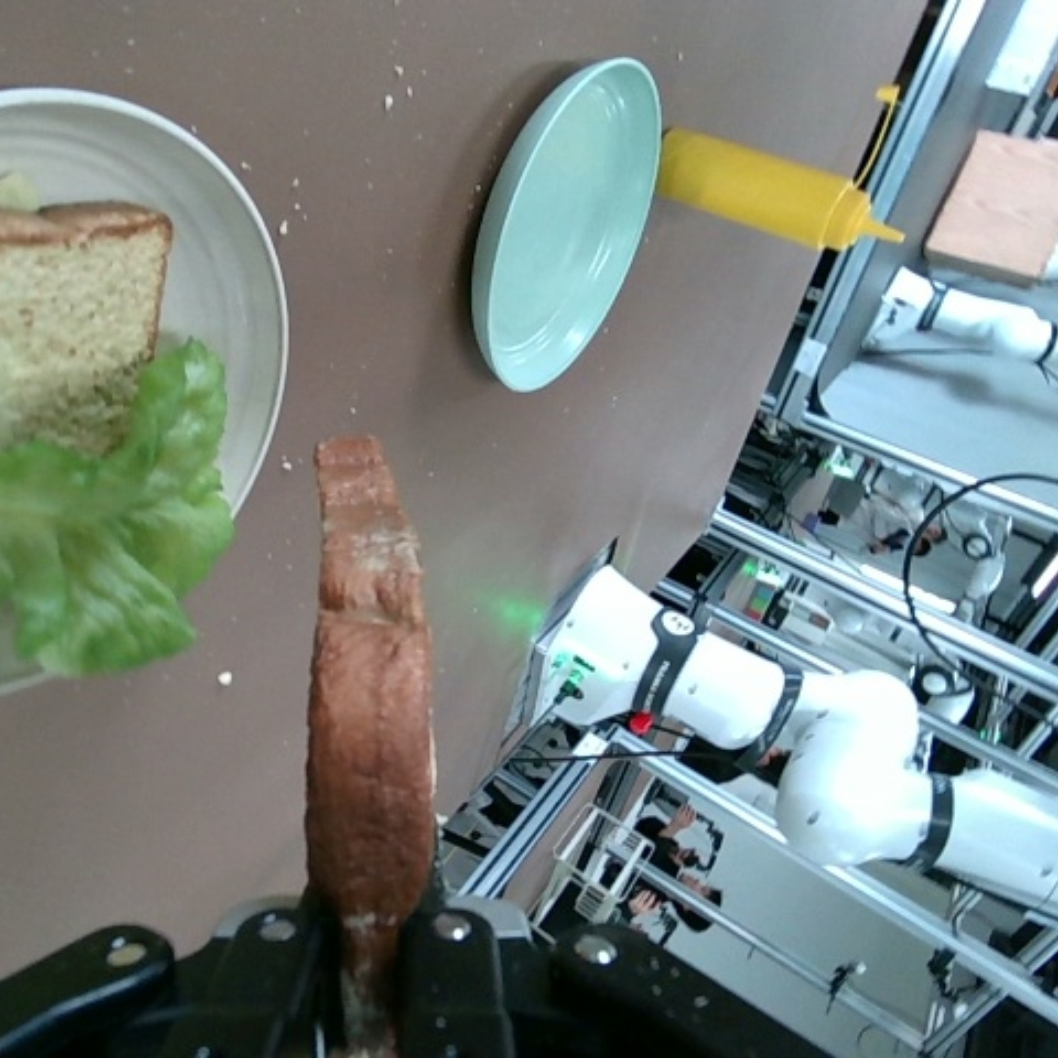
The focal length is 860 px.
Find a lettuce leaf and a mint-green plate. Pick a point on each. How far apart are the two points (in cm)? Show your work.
Lettuce leaf: at (80, 541), depth: about 23.8 cm
Mint-green plate: at (574, 188), depth: about 52.3 cm
Offset across the image: about 28.3 cm
Depth offset = 52.3 - 23.8 = 28.5 cm
Straight-line distance = sqrt(offset across the image^2 + depth offset^2) = sqrt(28.3^2 + 28.5^2) = 40.2 cm
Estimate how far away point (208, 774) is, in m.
0.49
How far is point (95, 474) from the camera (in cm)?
23.8
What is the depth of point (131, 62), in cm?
26.1
